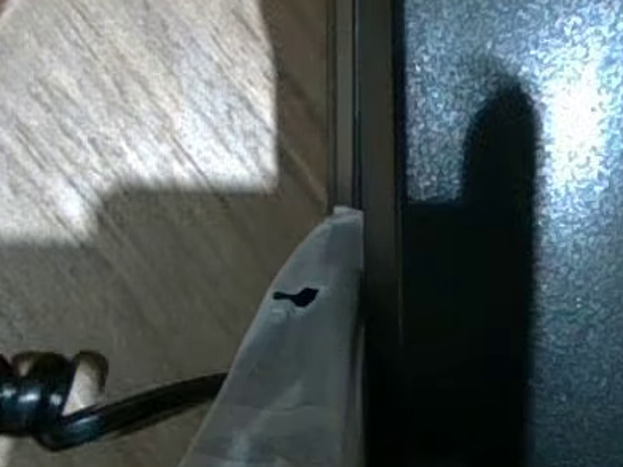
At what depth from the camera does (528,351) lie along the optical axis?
0.11 m

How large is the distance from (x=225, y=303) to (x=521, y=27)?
105 millimetres

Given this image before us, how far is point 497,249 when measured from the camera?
0.11 meters

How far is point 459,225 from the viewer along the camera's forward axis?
0.369ft

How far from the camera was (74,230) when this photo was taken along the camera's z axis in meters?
0.20

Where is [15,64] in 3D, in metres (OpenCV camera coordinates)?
(-0.053, -0.031, 0.201)

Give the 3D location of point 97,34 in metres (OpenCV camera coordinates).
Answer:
(-0.038, -0.037, 0.201)

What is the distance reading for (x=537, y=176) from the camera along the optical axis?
0.11m

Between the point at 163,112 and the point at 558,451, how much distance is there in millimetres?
114

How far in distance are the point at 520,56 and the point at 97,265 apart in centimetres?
11.1

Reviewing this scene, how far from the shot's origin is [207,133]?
0.20 metres

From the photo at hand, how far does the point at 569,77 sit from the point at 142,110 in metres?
0.11

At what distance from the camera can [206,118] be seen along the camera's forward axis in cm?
20.2

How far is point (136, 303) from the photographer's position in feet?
0.66

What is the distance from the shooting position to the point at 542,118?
11.2 centimetres

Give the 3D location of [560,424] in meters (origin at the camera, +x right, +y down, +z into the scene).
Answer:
(0.028, 0.021, 0.113)
